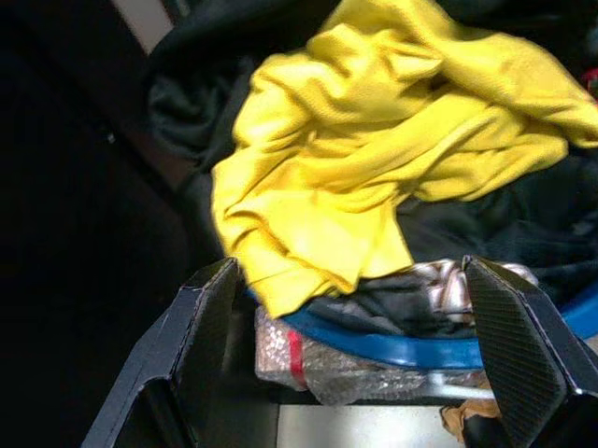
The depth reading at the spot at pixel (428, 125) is 21.3 cm.
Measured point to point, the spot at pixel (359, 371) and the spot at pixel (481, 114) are 34.2 cm apart.
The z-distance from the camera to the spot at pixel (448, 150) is 22.3 cm.
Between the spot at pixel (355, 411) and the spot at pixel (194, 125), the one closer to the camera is the spot at pixel (194, 125).
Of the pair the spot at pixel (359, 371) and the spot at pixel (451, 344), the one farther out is the spot at pixel (359, 371).
